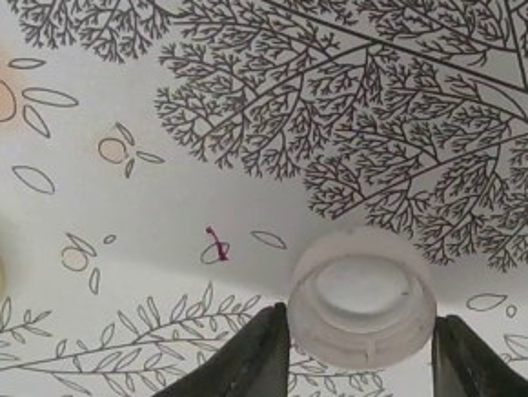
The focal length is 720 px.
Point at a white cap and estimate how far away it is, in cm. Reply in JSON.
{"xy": [361, 305], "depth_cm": 15.4}
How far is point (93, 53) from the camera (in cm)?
12.9
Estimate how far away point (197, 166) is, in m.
0.14
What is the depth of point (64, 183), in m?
0.14
